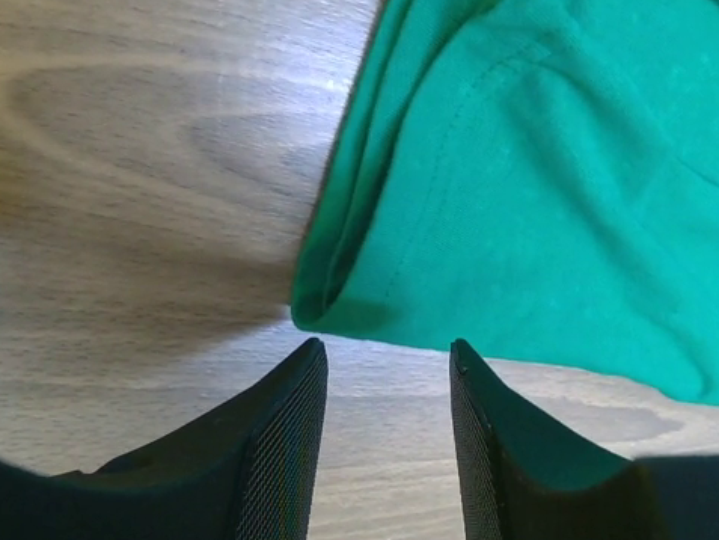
If I'm looking through this camera, how far away is the spot at [511, 303]?
A: 507 mm
B: 307 mm
C: 186 mm
Answer: C
Does the spot at [140, 297] or the spot at [460, 427] sit farther from the camera?
A: the spot at [140, 297]
B: the spot at [460, 427]
Answer: A
Which is closer to where the photo was taken from, the spot at [100, 302] or the spot at [41, 76]?
A: the spot at [100, 302]
B: the spot at [41, 76]
Answer: B
Tell me the distance from the camera to the spot at [193, 24].
A: 129 mm
B: 269 mm
C: 62 mm
Answer: A
Camera distance of the spot at [651, 444]?
A: 377 mm
B: 191 mm
C: 268 mm
Answer: C
